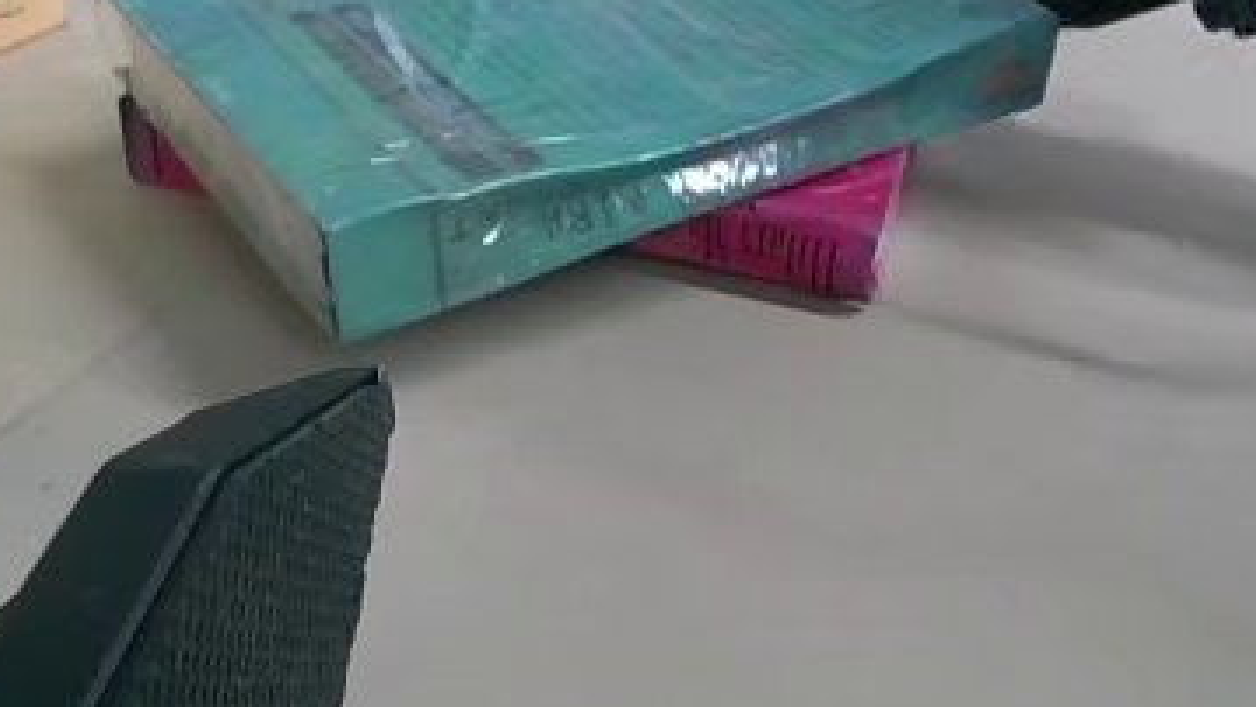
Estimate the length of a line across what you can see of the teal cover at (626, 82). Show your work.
Real size ≈ 23.5 cm
Edge pixels: (193, 164), (1032, 6)
Size in pixels = √((1032 − 193)² + (164 − 6)²) = 854 px
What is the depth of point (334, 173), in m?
0.311
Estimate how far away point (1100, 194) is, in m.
0.432
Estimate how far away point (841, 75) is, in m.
0.368
